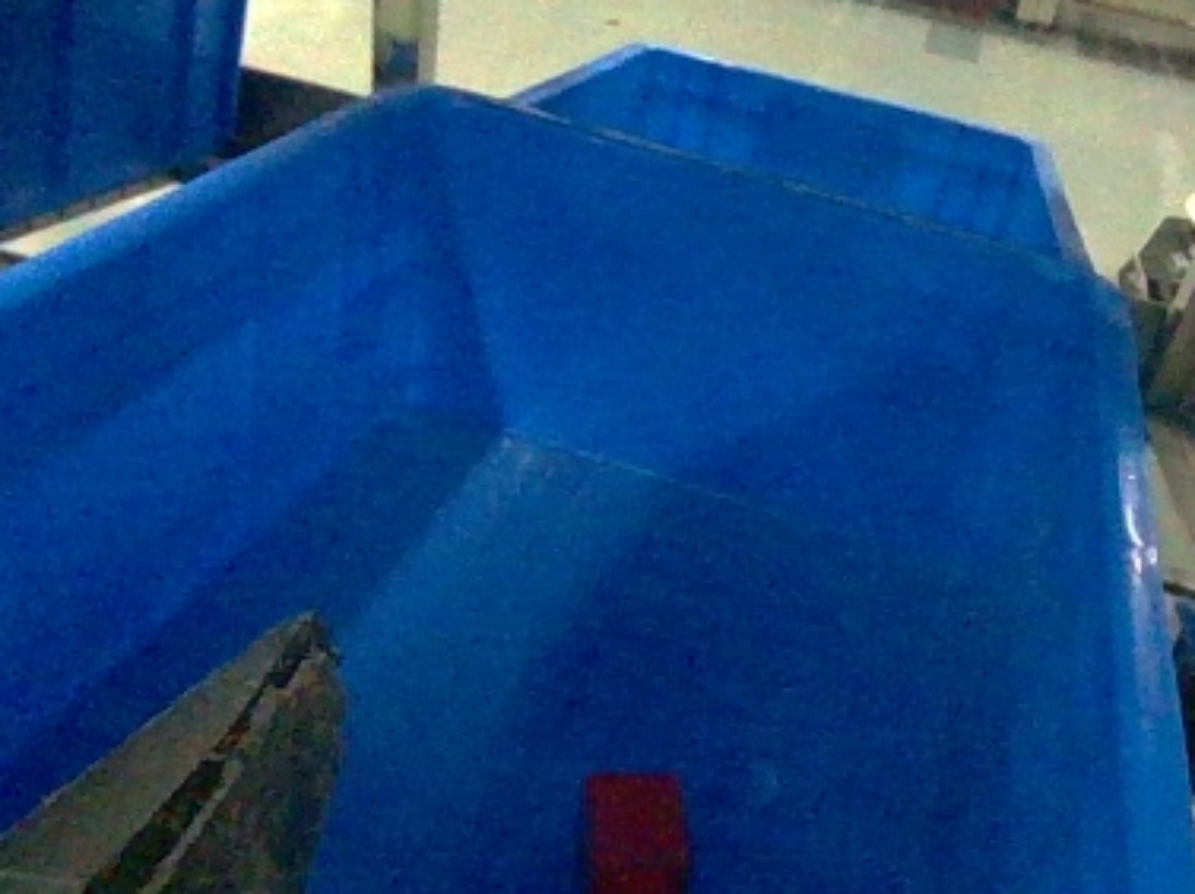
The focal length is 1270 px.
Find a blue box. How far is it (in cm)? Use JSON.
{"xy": [651, 461], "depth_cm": 62.6}
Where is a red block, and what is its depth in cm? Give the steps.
Pixel: (638, 835)
Edges: (587, 874), (689, 874)
Size in pixels = 689 - 587 = 102 px
Physical size ≈ 3.1 cm
Distance = focal length × physical size / size in pixels = 1270 × 3.1 / 102 = 38.6 cm
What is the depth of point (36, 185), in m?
0.831
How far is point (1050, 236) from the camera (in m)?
0.765
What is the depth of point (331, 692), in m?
0.096
